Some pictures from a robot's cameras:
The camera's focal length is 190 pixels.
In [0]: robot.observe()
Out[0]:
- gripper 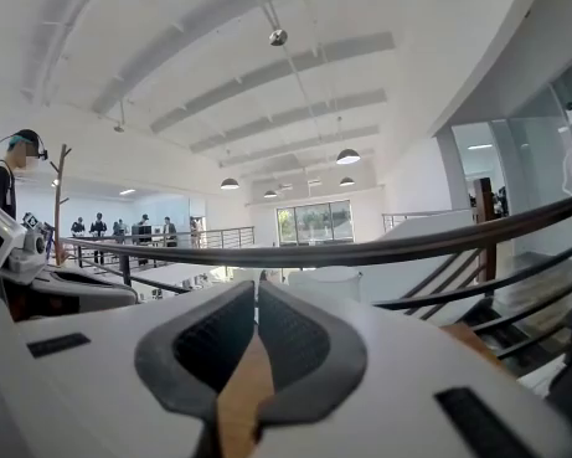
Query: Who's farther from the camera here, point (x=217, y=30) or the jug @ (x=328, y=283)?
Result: Of the pair point (x=217, y=30) and the jug @ (x=328, y=283), the one farther out is point (x=217, y=30).
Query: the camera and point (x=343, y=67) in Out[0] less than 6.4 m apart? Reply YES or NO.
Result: YES
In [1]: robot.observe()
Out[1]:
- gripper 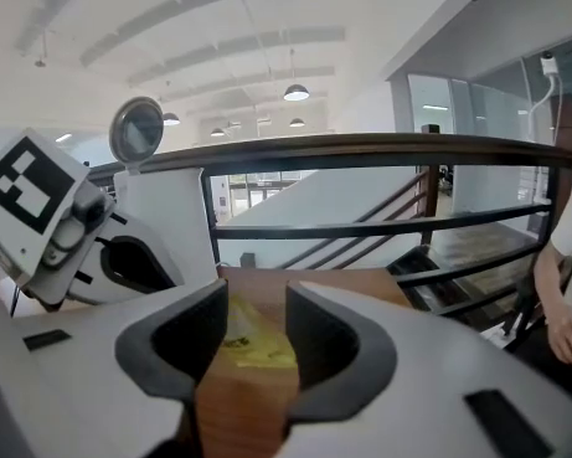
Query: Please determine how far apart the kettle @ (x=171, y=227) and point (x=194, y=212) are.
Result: Going straight from the kettle @ (x=171, y=227) to point (x=194, y=212) covers 0.04 m.
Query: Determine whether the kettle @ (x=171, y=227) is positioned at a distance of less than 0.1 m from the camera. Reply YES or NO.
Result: NO
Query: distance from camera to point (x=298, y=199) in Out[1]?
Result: From the lens, point (x=298, y=199) in Out[1] is about 2.06 m away.
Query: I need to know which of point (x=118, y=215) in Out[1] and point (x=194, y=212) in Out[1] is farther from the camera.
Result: Between point (x=118, y=215) in Out[1] and point (x=194, y=212) in Out[1], the more distant from the lens is point (x=194, y=212) in Out[1].
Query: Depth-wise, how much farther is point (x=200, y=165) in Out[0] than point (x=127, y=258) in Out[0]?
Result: Subtracting the depth of point (x=127, y=258) in Out[0] from that of point (x=200, y=165) in Out[0] gives 4.10 m.
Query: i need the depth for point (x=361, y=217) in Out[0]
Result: From the lens, point (x=361, y=217) in Out[0] is about 5.92 m away.
